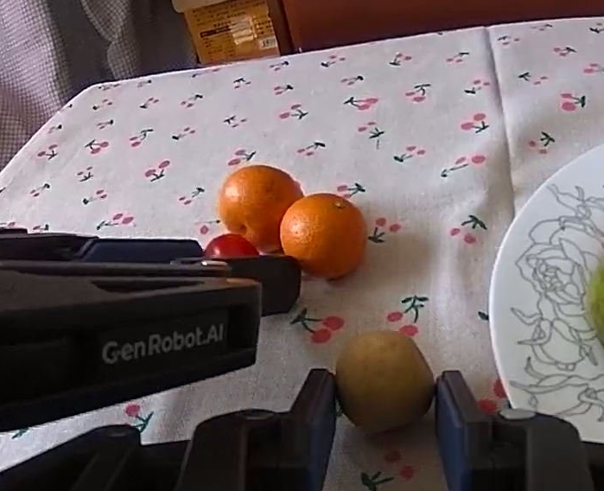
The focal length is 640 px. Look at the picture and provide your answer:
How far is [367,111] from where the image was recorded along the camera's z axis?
311mm

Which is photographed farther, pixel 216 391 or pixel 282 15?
pixel 282 15

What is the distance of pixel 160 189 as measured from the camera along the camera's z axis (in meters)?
0.303

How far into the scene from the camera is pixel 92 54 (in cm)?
55.1

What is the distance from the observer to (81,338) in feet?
0.340

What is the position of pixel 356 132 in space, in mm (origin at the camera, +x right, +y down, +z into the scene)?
(25, -53, 297)

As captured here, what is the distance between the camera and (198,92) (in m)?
0.379

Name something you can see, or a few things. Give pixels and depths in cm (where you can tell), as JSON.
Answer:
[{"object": "red tomato", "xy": [229, 246]}, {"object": "cherry-print cloth", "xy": [236, 137], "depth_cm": 32.5}, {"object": "brown longan", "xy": [384, 377], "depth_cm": 13.4}]

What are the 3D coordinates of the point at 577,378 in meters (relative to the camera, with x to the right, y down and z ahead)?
(0.068, 0.034, 0.148)

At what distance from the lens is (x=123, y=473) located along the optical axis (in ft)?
0.275

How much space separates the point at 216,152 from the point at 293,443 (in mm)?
234

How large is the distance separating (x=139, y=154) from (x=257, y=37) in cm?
29.0

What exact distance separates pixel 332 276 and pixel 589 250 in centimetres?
8.3

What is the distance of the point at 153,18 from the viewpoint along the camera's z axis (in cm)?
58.5

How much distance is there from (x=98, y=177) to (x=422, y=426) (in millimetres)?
234

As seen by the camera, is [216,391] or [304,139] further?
[304,139]

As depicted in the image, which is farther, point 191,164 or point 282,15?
point 282,15

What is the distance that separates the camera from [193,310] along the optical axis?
0.408ft
